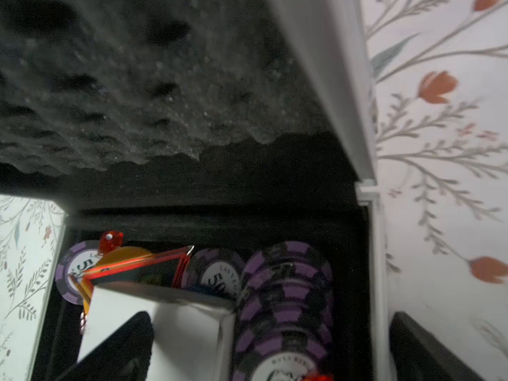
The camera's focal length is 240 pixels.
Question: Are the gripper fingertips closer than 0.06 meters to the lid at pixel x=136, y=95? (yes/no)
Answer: no

